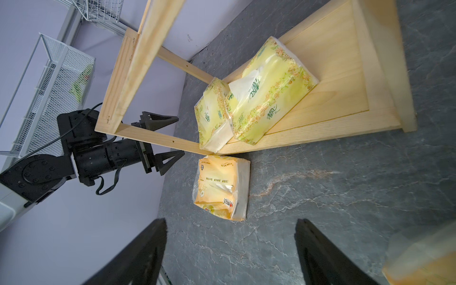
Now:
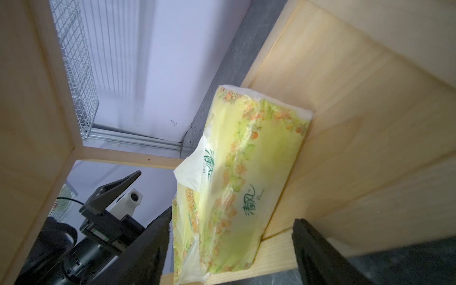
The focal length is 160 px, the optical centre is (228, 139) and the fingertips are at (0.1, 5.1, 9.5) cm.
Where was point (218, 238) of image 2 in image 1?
[251, 123]
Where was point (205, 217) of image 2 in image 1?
[245, 113]
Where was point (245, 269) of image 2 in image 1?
[251, 145]
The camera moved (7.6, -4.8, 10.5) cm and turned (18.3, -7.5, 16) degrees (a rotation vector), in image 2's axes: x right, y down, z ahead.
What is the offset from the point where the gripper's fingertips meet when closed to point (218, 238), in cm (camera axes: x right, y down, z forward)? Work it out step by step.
Match in image 1: (251, 123)
Lens distortion: small, but non-square pixels can throw off triangulation
Depth by eye ~ 12.4 cm
Right of the camera ~ -0.8 cm
Down from the camera ~ 7.2 cm
From the fingertips = (right, down, depth) - fingertips = (-0.8, 7.2, 12.4) - (0.1, 5.1, 9.5) = (-0.9, 2.1, 2.9) cm
Would closing now pinch that exact spot? no
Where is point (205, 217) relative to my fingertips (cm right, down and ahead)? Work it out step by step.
Match in image 1: (245, 113)
Lens distortion: small, but non-square pixels can throw off triangulation
Depth by eye ~ 13.5 cm
Right of the camera ~ -1.9 cm
Down from the camera ~ 6.2 cm
From the fingertips = (right, down, depth) - fingertips = (-1.9, 6.2, 13.5) - (0.1, 5.1, 9.5) = (-2.0, 1.1, 4.0) cm
Would closing now pinch that exact spot? no
